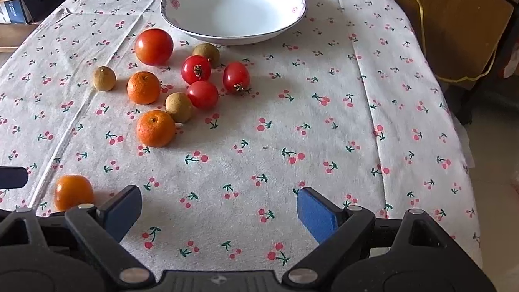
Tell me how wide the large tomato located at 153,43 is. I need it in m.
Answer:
Around 0.042 m
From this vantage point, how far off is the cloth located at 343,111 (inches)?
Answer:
Around 10.3 in
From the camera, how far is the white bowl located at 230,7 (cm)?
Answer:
Around 37.7 cm
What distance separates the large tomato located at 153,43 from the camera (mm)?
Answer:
Around 287 mm
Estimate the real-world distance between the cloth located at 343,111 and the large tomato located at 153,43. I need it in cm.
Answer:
Around 20.5 cm
